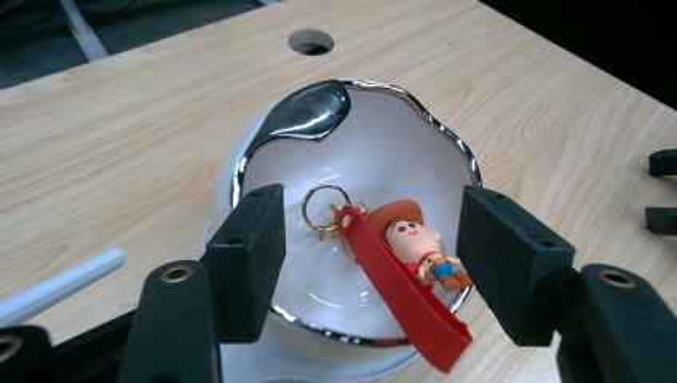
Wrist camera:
If I'm looking through this camera, how far away is the bowl at pixel [376, 152]?
1) 14 centimetres 2) 21 centimetres
2)

Work out how far the spot at [109, 260] is from the camera's viewpoint.
1) 11 centimetres 2) 5 centimetres
1)

Along the viewing direction, how far away is the spot at [80, 16]?
1) 204 centimetres 2) 125 centimetres
2)

Which lies at a shorter distance from the camera: the spot at [193, 278] or the spot at [561, 161]?
1) the spot at [561, 161] 2) the spot at [193, 278]
2)

Please report the distance between the lens and the spot at [384, 26].
1) 40 centimetres 2) 20 centimetres 3) 10 centimetres
1)

Compare the depth of the spot at [184, 85] and the spot at [109, 158]; which is closer to the camera?
1) the spot at [109, 158] 2) the spot at [184, 85]
1)

